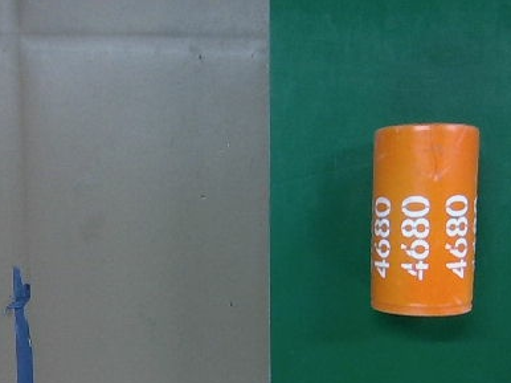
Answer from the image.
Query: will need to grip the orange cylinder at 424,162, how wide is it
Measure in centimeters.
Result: 4.7 cm.
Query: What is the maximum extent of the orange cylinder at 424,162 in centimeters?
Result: 8.6 cm.
